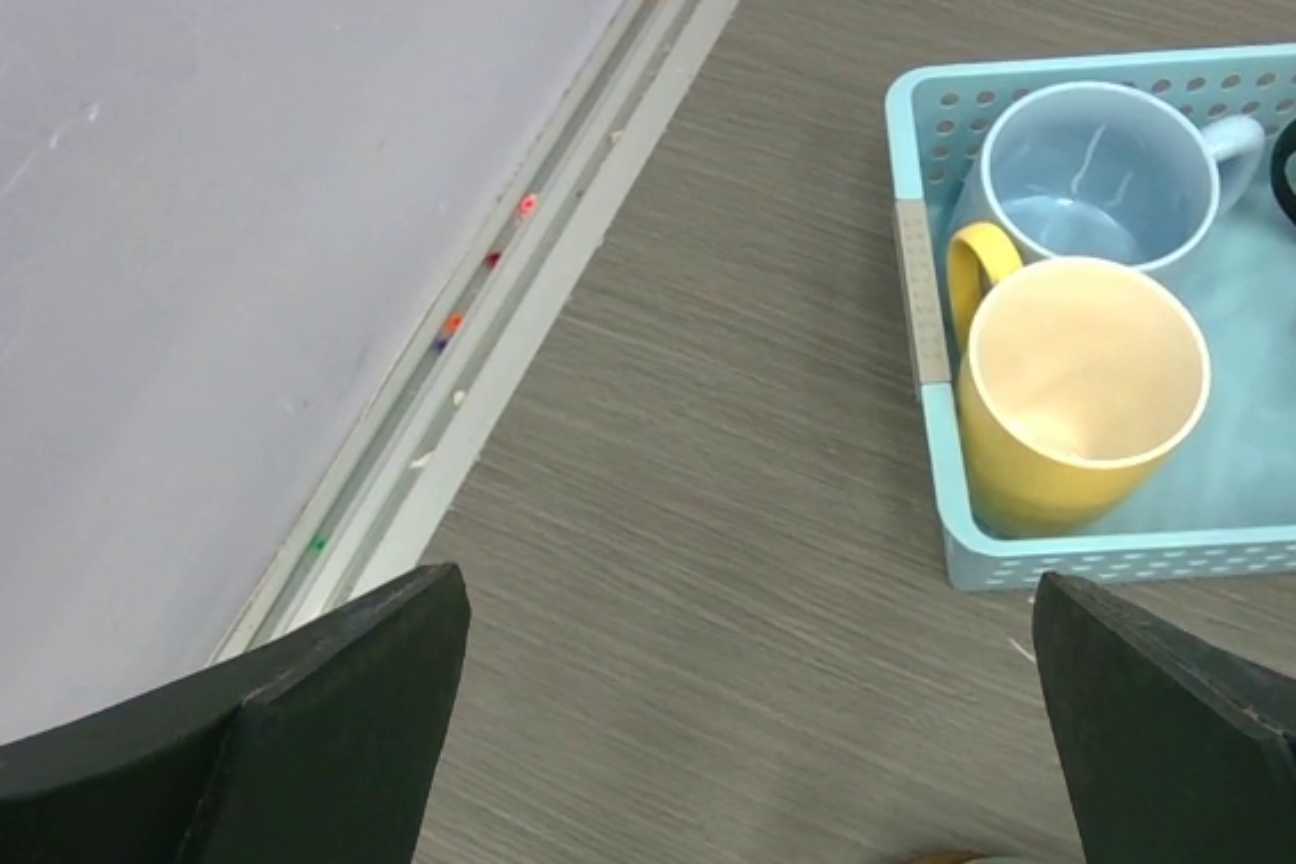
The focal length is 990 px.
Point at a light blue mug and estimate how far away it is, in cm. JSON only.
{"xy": [1103, 181], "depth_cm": 41.8}
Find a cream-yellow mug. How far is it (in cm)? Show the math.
Location: (1082, 347)
Edge pixels: (1073, 257), (1093, 516)
Apparent size = sqrt((1093 - 1073)^2 + (516 - 257)^2) = 260 px
Physical size: about 9.0 cm
Depth = focal length * physical size / apparent size = 990 * 9.0 / 260 = 34.3 cm
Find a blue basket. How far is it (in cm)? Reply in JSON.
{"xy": [1265, 500], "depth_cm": 41.3}
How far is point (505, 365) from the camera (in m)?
0.455
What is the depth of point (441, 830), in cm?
37.8
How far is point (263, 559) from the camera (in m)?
0.461
